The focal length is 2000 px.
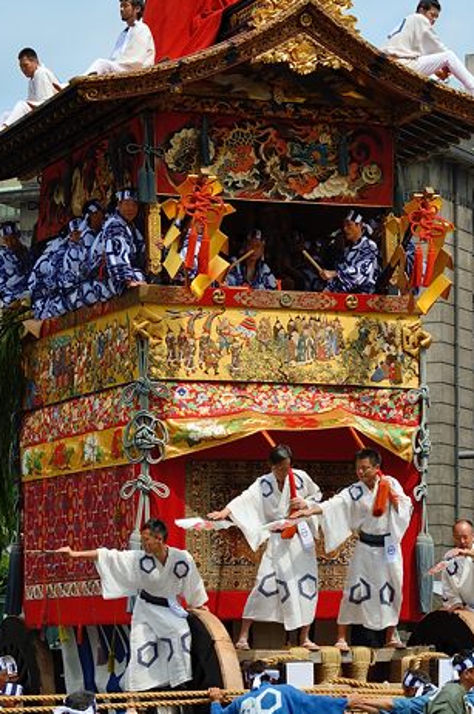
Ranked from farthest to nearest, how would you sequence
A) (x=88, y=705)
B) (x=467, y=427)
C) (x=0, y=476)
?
(x=467, y=427) → (x=0, y=476) → (x=88, y=705)

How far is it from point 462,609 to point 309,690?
2257mm

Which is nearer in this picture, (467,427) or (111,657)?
(111,657)

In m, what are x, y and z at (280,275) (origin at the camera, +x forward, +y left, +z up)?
(18.25, -0.39, 0.74)

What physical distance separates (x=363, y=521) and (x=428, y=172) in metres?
36.4

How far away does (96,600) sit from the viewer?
16770 millimetres

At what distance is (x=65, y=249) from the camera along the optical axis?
57.9ft

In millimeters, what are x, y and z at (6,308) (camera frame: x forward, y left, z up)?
(19528, 2258, 477)

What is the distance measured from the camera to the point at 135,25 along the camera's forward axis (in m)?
16.8

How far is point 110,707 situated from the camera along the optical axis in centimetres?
1445

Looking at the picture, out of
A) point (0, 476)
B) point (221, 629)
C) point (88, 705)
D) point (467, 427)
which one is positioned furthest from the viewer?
point (467, 427)

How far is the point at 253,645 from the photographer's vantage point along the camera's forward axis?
53.5ft

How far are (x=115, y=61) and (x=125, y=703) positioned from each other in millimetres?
5420

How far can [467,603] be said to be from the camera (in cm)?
1670

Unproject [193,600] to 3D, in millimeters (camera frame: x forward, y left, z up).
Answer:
(15311, 332, -1864)

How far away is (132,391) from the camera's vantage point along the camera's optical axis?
16156 millimetres

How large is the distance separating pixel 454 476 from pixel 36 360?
35617 mm

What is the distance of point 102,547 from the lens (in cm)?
1647

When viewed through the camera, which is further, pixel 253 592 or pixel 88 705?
pixel 253 592

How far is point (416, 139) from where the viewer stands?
18358 mm

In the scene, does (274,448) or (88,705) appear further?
(274,448)

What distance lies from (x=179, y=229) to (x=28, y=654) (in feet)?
14.3

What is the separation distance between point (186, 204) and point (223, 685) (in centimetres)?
401
